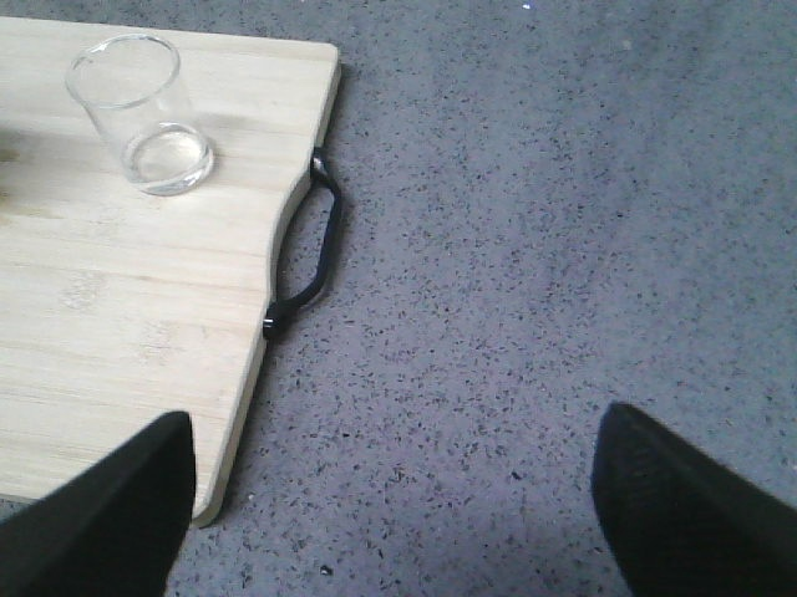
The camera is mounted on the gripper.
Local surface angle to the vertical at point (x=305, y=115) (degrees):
89°
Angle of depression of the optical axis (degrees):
59°
